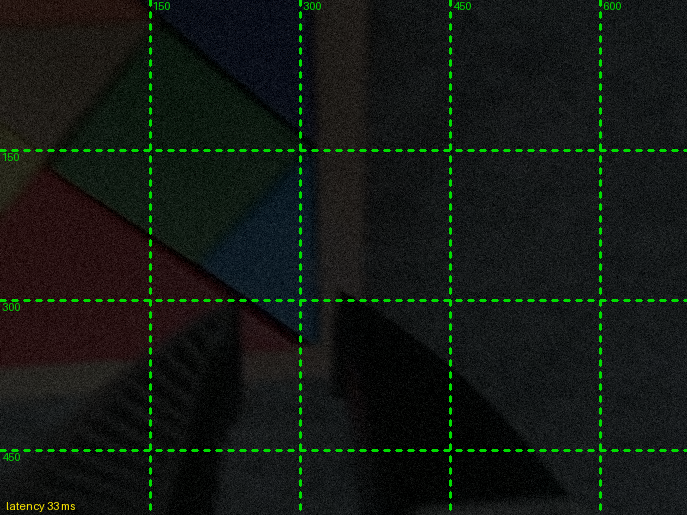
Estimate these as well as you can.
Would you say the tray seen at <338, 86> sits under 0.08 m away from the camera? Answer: No.
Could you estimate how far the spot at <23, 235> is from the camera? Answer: Approx. 0.140 m.
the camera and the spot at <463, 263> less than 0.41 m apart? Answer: Yes.
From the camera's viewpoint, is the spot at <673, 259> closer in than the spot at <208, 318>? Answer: No.
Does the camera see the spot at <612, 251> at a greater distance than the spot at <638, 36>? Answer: Yes.
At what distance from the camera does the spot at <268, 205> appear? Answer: Approx. 0.142 m.
